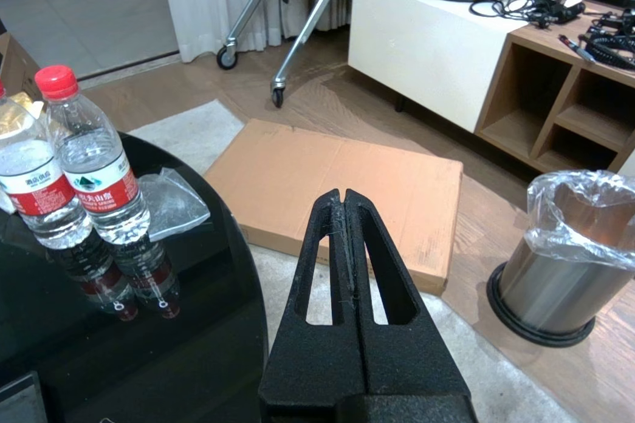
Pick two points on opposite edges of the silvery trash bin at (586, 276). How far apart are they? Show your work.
True size ≈ 37.3 cm
Endpoints: (556, 346), (630, 178)
Size in pixels = √((630 - 556)² + (346 - 178)²) = 184 px
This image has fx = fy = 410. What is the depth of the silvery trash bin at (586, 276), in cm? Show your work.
Depth = focal length × true size / size in pixels = 410 × 37.3 / 184 = 83.1 cm
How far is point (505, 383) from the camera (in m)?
0.82
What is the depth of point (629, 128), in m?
0.96
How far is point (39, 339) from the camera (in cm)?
40.5
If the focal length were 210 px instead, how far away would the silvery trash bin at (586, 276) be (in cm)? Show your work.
Depth = focal length × true size / size in pixels = 210 × 37.3 / 184 = 42.6 cm
